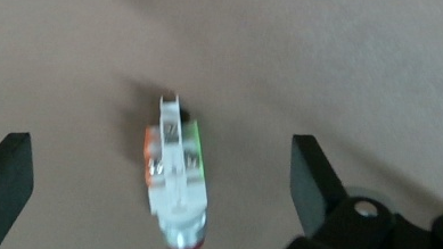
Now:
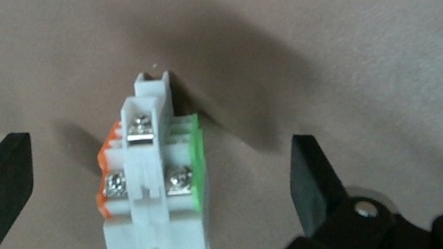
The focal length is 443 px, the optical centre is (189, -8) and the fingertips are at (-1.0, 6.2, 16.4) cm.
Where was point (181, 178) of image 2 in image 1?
[194, 160]
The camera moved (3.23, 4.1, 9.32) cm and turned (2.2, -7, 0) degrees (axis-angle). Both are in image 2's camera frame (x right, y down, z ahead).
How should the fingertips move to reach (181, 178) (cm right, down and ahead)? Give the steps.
Match in image 1: (194, 160)
Lens distortion: small
Corrected for the turn = (194, 160) rotated by (-2.2, 7, 0) degrees = (249, 181)
Disparity in x = 249 − 181 = 68 px
Pixels from centre = 249 − 189 = 60 px
Depth = (focal length × move right − pixels from centre × move ahead) ÷ disparity = (443 × 3.23 − 60 × 9.32) ÷ 68 = (1430.89 − 559.2) ÷ 68 = 871.69 ÷ 68 = 12.8 cm
Right of the camera = (x − centre x) × depth ÷ focal length = (181 − 189) × 12.8 ÷ 443 = -0.2 cm
Down from the camera = (y − centre y) × depth ÷ focal length = (178 − (-8)) × 12.8 ÷ 443 = 5.4 cm
Offset = (right, down, depth) − fingertips = (-0.2, 5.4, 12.8) − (-1.0, 6.2, 16.4) = (0.8, -0.8, -3.6) cm
Between the fingers? maybe
